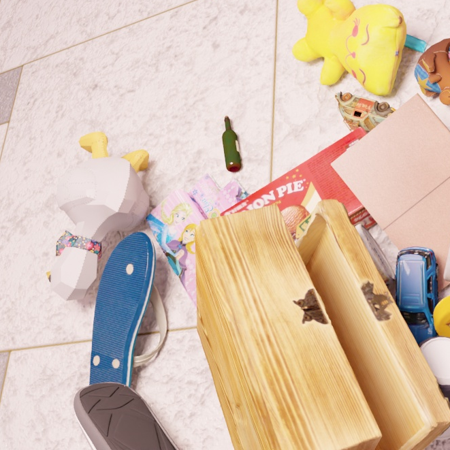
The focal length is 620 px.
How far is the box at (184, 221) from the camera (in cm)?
94.5
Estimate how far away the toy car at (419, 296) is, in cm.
74.7
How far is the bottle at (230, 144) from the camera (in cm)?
100.8
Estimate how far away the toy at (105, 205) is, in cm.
99.2
